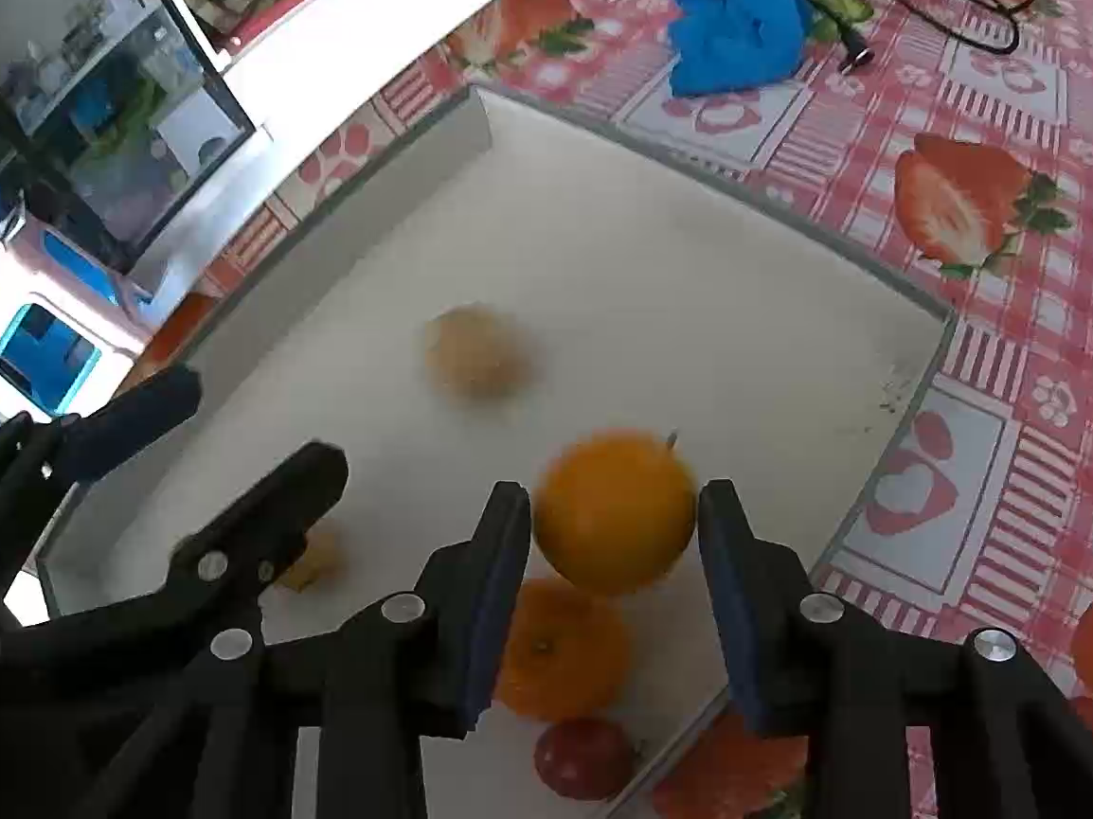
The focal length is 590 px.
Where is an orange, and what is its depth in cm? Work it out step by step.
Pixel: (615, 505)
Opposite edges: (547, 560), (681, 464)
Apparent size = √((681 - 547)² + (560 - 464)²) = 165 px
True size ≈ 3.2 cm
Depth = focal length · true size / apparent size = 590 · 3.2 / 165 = 11.4 cm
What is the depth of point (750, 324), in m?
0.187
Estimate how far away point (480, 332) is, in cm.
18.2
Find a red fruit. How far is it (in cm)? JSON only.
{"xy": [583, 757], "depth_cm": 11.5}
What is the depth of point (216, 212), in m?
1.166
